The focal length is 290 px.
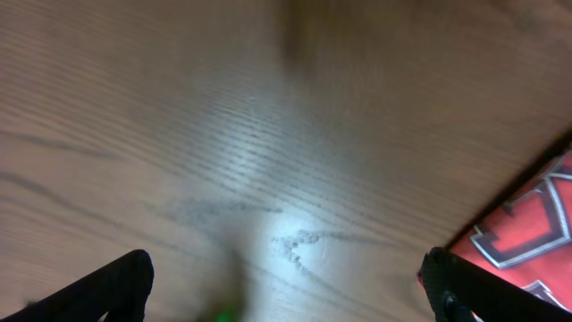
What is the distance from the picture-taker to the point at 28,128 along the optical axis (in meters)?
0.24

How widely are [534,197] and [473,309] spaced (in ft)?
0.60

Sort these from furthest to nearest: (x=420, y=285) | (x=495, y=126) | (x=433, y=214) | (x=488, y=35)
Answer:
(x=420, y=285)
(x=433, y=214)
(x=495, y=126)
(x=488, y=35)

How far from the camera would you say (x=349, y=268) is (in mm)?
267

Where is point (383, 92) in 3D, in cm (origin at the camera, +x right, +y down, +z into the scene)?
(6.9, -5.0, 21.0)

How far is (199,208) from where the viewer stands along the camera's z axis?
255mm

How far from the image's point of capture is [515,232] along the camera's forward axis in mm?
208

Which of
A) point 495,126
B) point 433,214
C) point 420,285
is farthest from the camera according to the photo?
point 420,285

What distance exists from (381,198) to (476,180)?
75mm

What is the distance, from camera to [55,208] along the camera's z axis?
0.27m

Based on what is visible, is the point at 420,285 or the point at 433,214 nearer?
the point at 433,214

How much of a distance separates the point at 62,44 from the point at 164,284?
0.23 metres

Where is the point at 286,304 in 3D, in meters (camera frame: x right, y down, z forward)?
(-0.002, 0.142, 0.288)

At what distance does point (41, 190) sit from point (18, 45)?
4.89 inches

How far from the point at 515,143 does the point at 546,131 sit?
0.071ft

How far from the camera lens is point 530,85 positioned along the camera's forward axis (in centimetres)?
20.1

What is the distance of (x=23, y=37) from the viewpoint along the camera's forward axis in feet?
0.70

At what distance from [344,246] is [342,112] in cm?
12.0

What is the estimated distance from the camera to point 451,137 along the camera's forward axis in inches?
8.57

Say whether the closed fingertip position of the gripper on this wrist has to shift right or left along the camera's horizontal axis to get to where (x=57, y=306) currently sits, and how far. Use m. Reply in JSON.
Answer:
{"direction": "left", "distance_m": 0.046}

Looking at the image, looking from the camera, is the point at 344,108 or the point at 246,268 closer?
the point at 344,108

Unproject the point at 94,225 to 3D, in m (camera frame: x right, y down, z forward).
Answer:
(-0.182, 0.060, 0.270)

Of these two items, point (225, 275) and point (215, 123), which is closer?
point (215, 123)

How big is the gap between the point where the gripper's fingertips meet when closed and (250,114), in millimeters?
147

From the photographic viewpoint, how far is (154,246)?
0.27 metres

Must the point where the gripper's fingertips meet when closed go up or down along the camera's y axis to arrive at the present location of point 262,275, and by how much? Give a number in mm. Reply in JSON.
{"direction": "down", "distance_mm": 74}

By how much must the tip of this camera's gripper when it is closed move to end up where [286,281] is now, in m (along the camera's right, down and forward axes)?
(-0.001, 0.081, 0.182)
